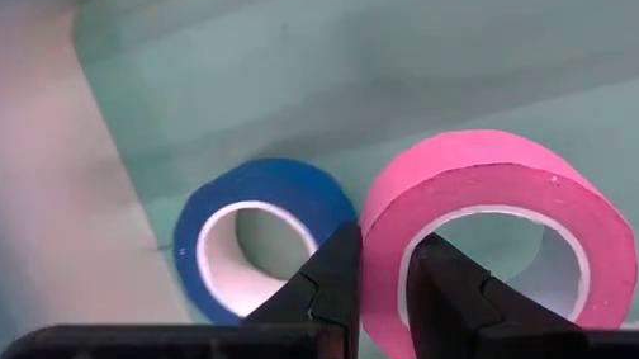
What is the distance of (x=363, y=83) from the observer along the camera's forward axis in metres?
0.136

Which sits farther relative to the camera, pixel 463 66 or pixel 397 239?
pixel 463 66

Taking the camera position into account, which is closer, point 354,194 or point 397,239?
point 397,239

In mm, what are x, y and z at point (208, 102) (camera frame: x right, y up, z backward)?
(-41, 28, -153)

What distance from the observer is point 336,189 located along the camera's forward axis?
14.4cm

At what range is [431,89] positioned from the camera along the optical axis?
13.1 cm

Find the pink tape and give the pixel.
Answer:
(500, 220)

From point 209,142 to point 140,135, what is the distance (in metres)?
0.030

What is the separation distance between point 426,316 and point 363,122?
0.077m

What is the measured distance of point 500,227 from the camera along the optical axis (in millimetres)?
136

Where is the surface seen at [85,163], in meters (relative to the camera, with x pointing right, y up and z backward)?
(-0.097, 0.007, -0.175)

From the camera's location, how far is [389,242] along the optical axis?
87 millimetres

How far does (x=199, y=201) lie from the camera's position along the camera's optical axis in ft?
0.449

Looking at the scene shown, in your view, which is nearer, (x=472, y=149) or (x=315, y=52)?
(x=472, y=149)

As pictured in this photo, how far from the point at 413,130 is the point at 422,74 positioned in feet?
0.060

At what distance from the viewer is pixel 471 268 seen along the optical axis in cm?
7.6

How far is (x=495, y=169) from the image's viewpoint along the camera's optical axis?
0.259ft

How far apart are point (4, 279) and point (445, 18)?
0.752 ft
